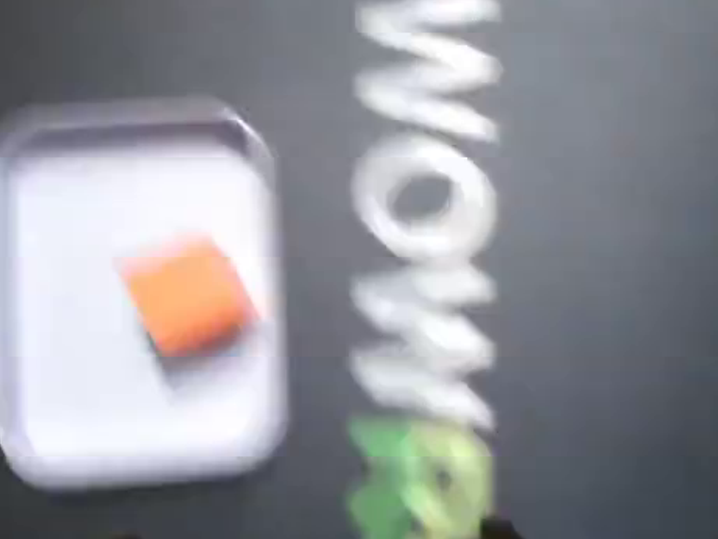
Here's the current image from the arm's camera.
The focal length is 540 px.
What's the camera's distance to point (147, 123)?
0.239 m
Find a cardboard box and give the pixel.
not visible
please estimate depth for the tray at (63, 385)
0.226 m
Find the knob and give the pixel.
not in frame
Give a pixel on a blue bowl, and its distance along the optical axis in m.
no blue bowl visible
what is distance of point (570, 440) to the camera
0.214 m
